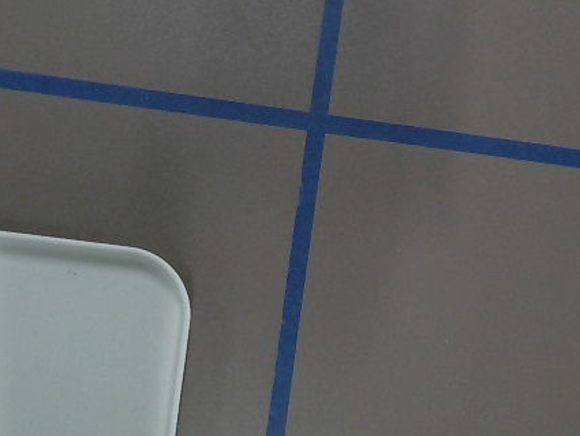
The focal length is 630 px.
Work out how far the surface at 471,235 is from the camera's viewpoint. (in centimeters) Round it. Spell it out.
=> Thirty-five centimetres.
Guess how far the surface at 459,421 is from the lens. (in centimeters) Round it. Spell it out.
=> Thirty-five centimetres.
Quick one: depth of the surface at 107,332 in centimeters? Round it. Spell it out.
=> Thirty-three centimetres.
Depth reading at the surface at 214,260 in centimeters? Round it. Spell it out.
=> Thirty-four centimetres.
The surface at 216,287 — depth in centimeters? Round it. Spell it out.
=> Thirty-four centimetres.
